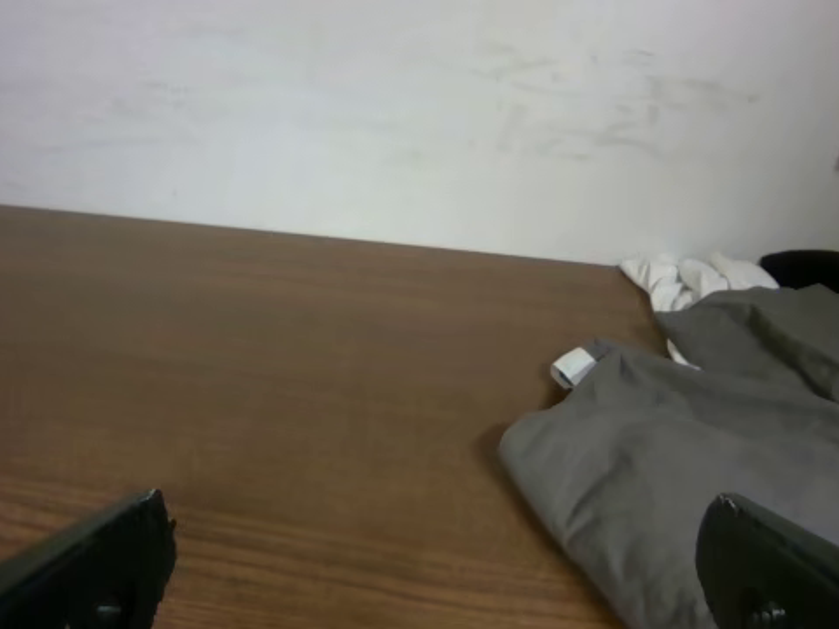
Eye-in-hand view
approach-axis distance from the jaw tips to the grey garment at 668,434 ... 17.7 cm
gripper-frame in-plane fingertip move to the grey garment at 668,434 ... 12.3 cm to the right and 11.3 cm down
